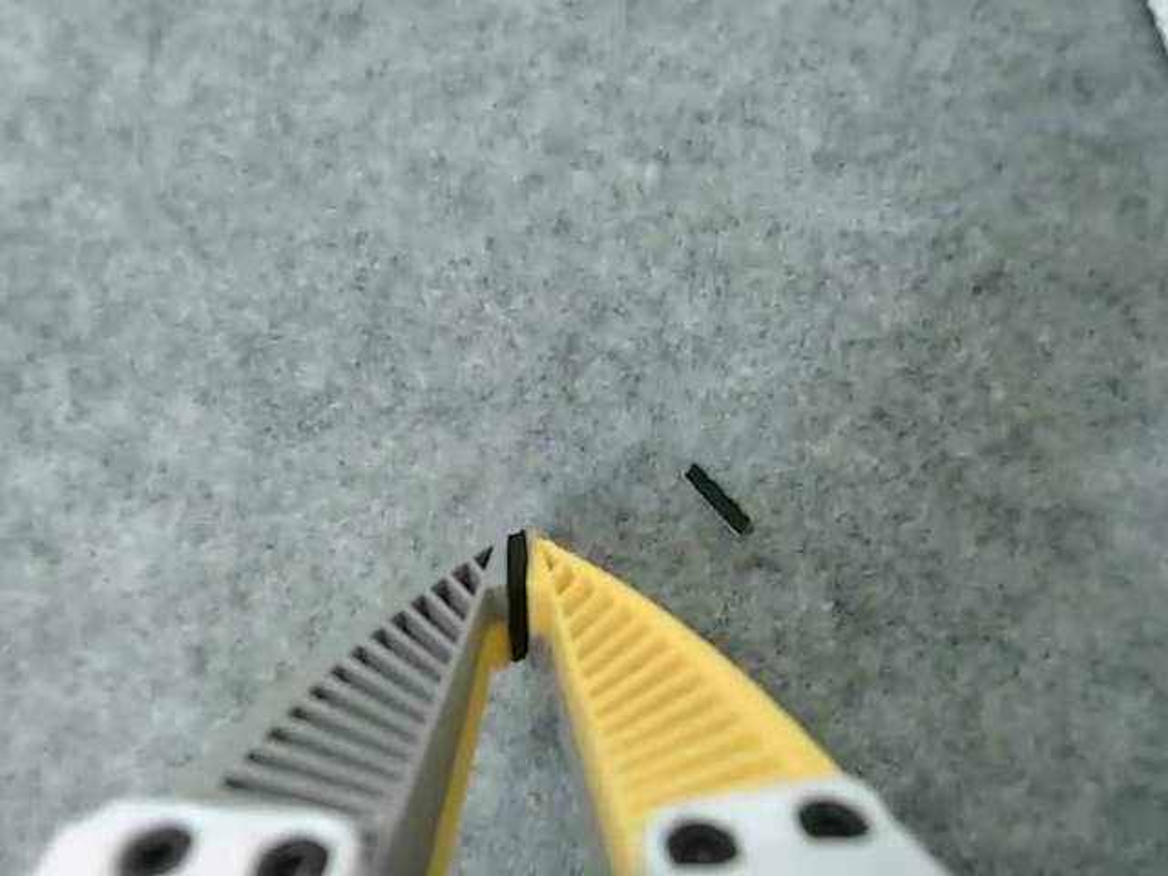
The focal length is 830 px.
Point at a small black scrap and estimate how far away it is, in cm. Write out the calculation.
Position in the image: (718, 499)
Opposite edges: (689, 467), (749, 531)
Size in pixels = √((749 − 689)² + (531 − 467)²) = 88 px
Actual size ≈ 1.4 cm
Depth = focal length × actual size ÷ size in pixels = 830 × 1.4 ÷ 88 = 13.2 cm
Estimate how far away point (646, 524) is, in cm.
13.2
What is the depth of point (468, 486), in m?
0.134
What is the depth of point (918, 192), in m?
0.134
